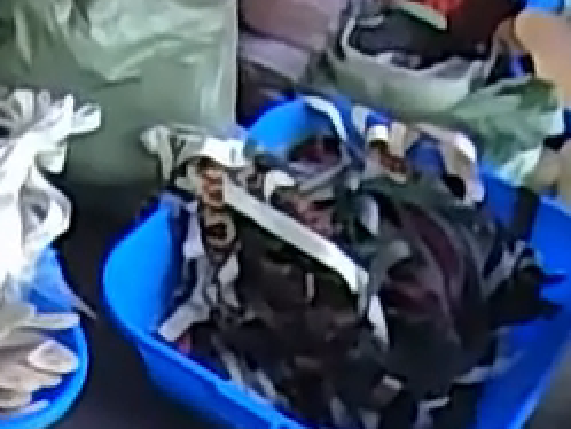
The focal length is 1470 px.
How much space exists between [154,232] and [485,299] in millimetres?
430

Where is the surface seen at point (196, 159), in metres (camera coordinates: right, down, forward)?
(-0.115, -0.071, 1.893)

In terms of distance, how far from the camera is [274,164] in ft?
6.241

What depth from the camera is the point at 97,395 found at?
1803 mm

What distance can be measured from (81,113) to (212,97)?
7.70 inches

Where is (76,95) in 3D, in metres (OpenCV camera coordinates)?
(-0.272, -0.156, 1.899)

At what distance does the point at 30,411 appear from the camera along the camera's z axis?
1578mm

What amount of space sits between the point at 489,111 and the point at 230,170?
1.595 feet

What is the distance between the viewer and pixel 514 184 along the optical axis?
7.118ft

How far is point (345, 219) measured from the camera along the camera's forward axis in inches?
73.69

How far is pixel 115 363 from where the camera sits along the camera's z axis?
1.802 metres

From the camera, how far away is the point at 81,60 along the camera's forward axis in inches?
73.81

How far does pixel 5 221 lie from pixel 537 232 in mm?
749

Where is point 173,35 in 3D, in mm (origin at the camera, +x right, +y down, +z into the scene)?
(-150, -240, 1962)

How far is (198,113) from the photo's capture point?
1940 mm

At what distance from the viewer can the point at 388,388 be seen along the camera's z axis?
1.846 m

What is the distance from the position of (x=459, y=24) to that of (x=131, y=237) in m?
1.055
